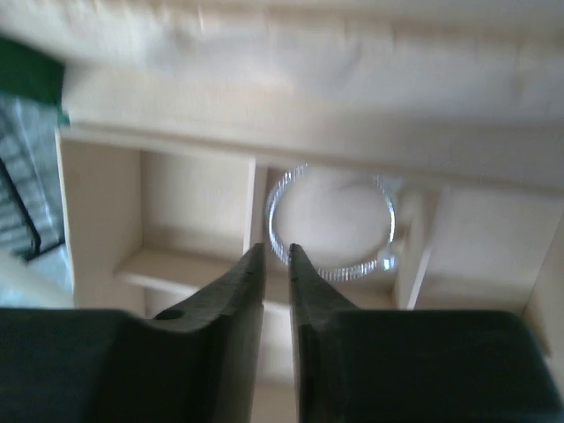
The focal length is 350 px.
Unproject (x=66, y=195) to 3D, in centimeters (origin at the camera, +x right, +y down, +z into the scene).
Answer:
(-8.8, -0.6, 13.7)

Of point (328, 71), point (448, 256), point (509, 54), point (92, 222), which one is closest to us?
point (509, 54)

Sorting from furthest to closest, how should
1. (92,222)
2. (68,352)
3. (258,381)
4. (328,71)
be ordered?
(258,381), (92,222), (328,71), (68,352)

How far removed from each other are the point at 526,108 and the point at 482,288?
123 millimetres

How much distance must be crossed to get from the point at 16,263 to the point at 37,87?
0.200 feet

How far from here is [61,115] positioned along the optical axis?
0.424 ft

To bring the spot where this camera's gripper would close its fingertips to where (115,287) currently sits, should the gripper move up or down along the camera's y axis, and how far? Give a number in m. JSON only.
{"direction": "down", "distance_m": 0.023}

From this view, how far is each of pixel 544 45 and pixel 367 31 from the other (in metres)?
0.032

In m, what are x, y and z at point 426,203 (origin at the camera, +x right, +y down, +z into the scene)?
(0.065, -0.003, 0.163)

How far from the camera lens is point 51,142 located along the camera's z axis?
19.8 centimetres

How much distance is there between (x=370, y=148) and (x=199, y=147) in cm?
6.0

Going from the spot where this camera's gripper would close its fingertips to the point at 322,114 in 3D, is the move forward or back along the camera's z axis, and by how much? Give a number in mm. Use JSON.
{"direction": "back", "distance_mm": 33}

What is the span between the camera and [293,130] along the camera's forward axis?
12.0cm

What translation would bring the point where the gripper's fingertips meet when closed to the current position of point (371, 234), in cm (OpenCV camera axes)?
(5.0, -0.5, 3.7)

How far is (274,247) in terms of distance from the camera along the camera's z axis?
0.645 ft

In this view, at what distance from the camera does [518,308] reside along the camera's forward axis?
0.188 meters

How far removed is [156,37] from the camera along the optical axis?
0.077m

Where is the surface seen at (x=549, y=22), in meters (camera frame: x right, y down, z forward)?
(0.046, -0.033, 0.061)

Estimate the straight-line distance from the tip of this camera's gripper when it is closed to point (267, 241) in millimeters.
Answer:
47

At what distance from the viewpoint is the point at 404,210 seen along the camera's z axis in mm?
179

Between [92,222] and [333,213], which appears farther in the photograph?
[333,213]

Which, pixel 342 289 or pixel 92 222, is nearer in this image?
pixel 92 222

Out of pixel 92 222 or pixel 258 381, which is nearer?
pixel 92 222

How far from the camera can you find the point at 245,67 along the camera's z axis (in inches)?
3.94

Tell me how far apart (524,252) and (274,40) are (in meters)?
0.172

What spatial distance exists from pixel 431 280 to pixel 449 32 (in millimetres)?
152

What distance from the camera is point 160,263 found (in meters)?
0.194
